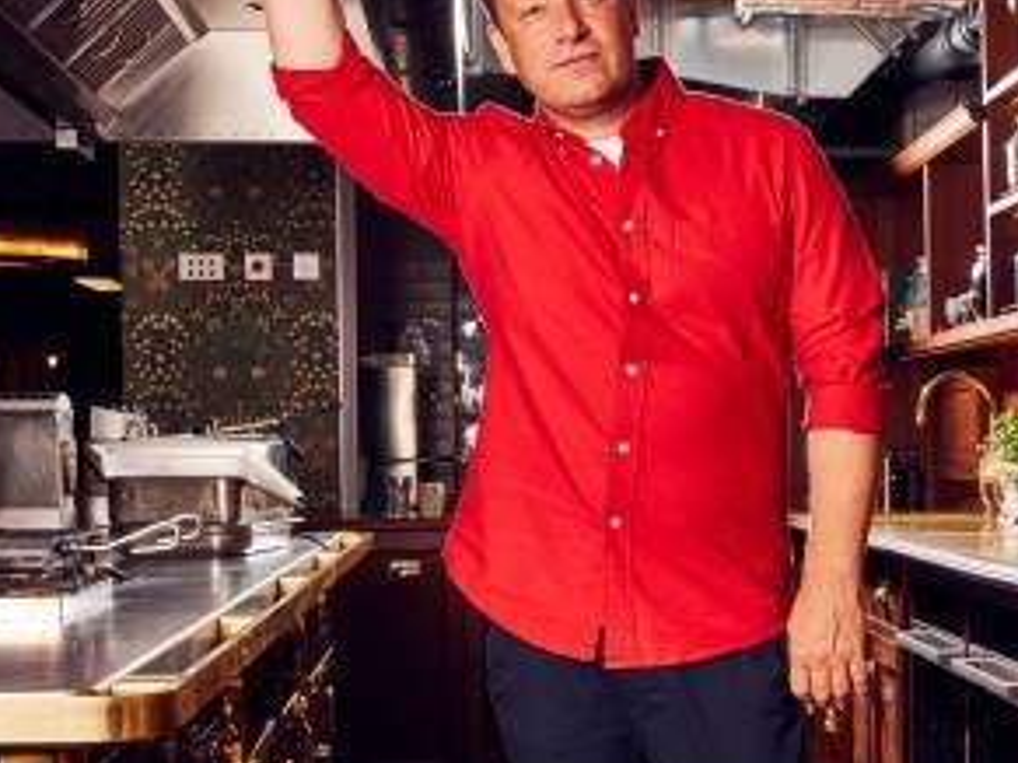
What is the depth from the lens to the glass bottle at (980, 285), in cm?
589.8
